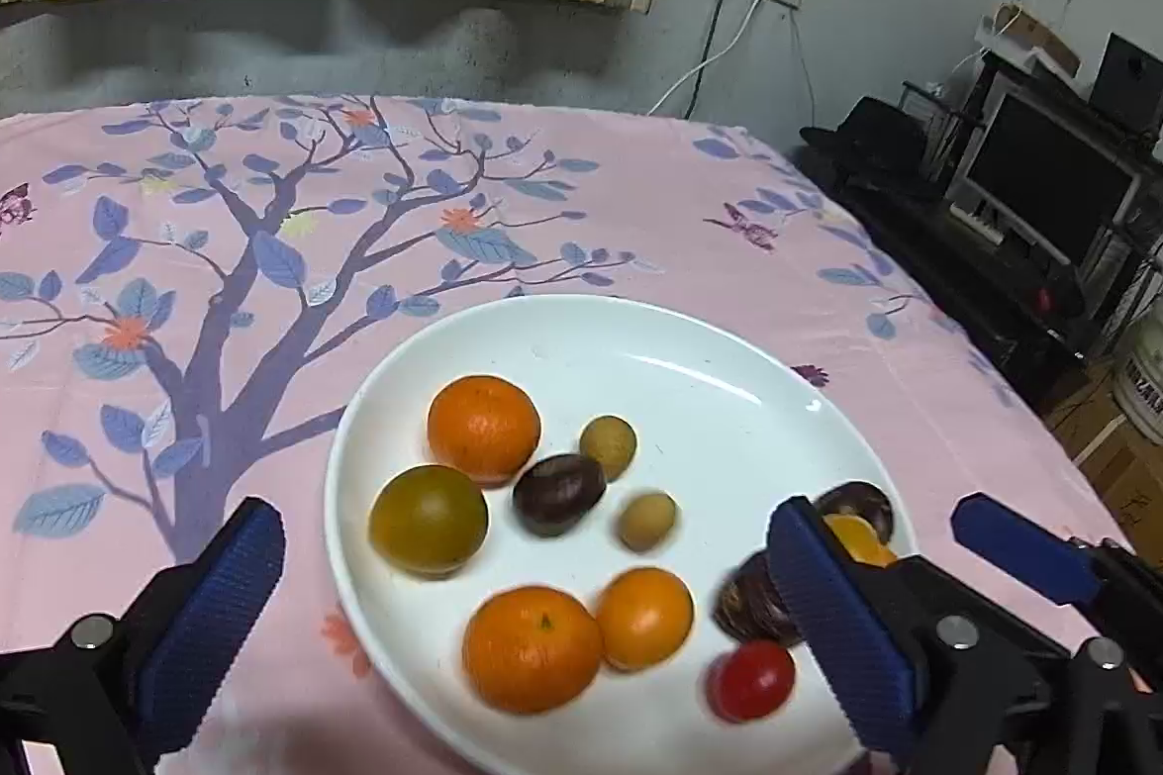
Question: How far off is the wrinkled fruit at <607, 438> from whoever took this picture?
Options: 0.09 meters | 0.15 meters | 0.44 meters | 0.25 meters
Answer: 0.25 meters

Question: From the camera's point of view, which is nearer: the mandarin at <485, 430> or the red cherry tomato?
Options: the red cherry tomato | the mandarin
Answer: the red cherry tomato

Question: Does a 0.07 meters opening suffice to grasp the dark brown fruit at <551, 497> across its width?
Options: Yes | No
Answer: Yes

